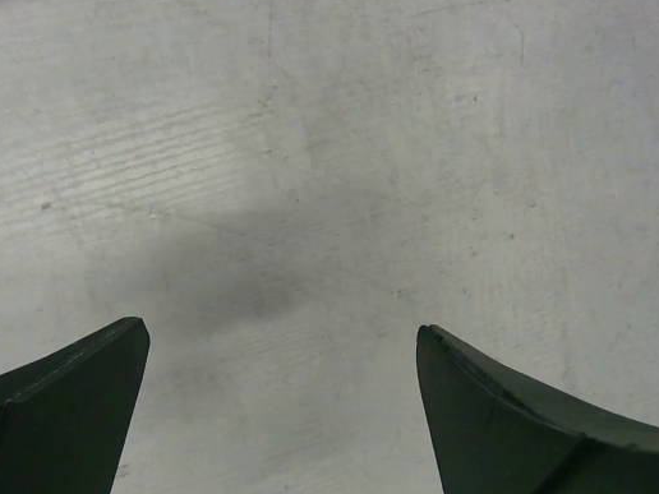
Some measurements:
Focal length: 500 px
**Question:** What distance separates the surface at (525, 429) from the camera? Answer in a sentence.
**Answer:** Looking through the camera, the surface at (525, 429) is about 7.9 centimetres away.

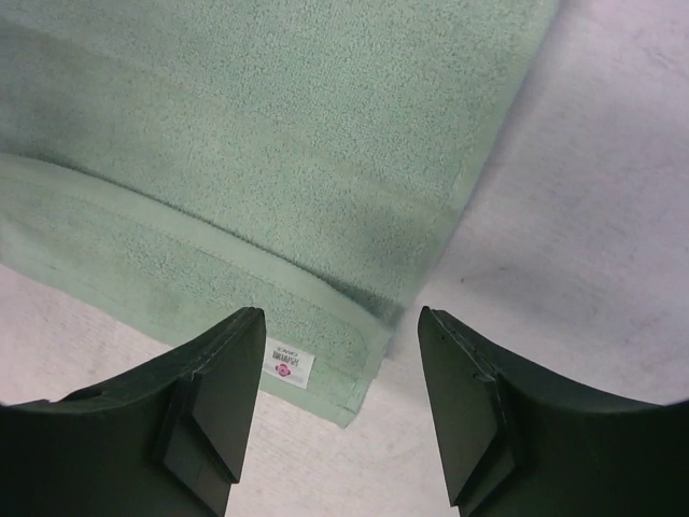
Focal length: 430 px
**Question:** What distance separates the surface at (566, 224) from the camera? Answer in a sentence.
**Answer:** Looking through the camera, the surface at (566, 224) is about 17.6 centimetres away.

